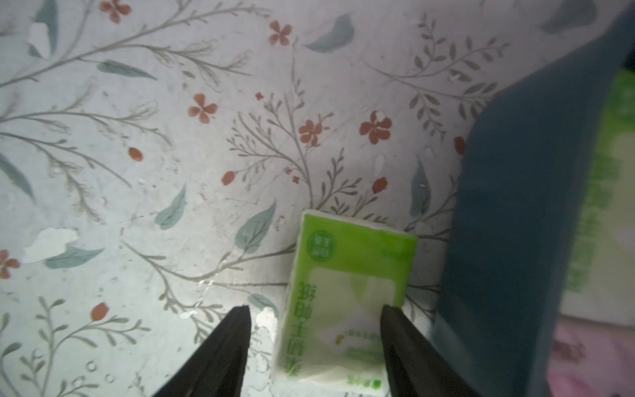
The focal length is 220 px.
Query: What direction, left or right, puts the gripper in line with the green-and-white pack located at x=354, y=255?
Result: right
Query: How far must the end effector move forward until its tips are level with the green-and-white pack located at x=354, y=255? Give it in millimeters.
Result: 12
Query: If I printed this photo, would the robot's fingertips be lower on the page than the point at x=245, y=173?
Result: yes
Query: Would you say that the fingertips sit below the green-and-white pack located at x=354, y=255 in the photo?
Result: yes
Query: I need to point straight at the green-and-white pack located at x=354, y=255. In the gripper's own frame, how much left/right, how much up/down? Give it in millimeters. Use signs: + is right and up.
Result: [16, 23]
